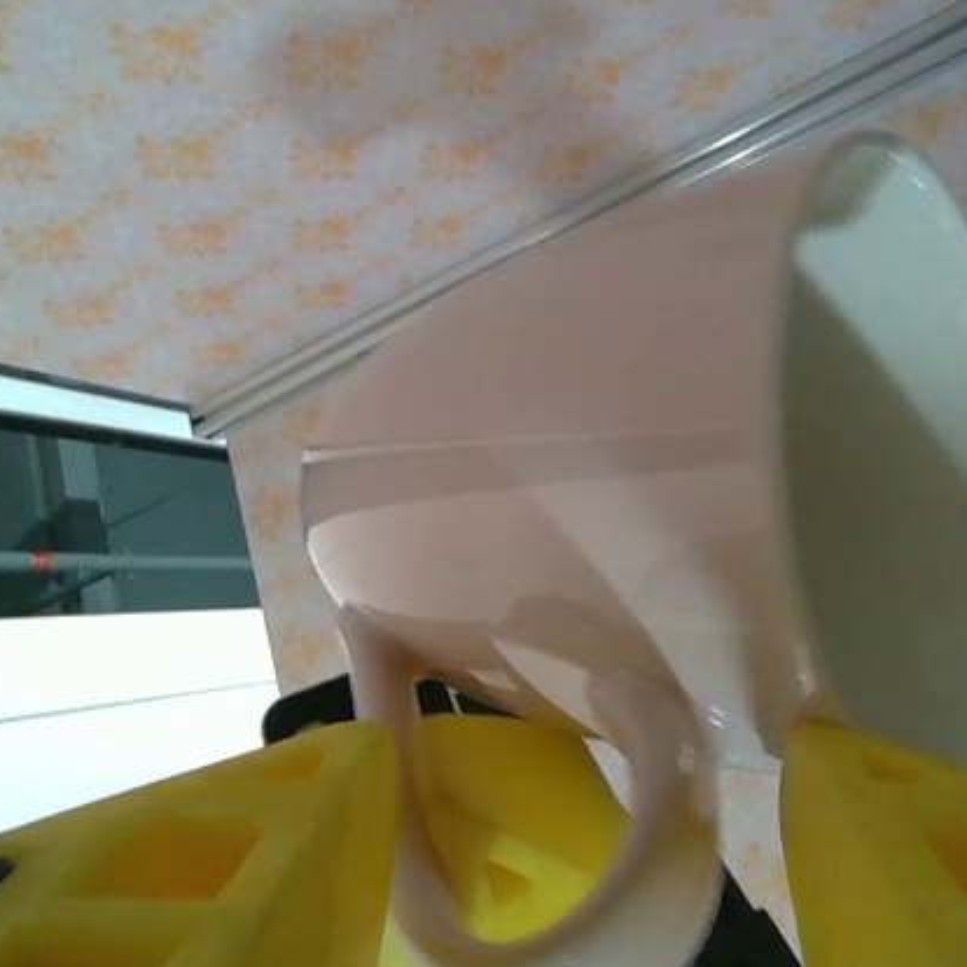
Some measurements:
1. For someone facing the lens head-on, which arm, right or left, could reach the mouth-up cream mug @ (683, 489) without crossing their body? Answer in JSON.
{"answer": "left"}
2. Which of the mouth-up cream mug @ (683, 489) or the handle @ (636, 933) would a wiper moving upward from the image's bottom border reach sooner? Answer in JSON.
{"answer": "the handle"}
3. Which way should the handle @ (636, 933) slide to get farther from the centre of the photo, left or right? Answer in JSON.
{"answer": "right"}
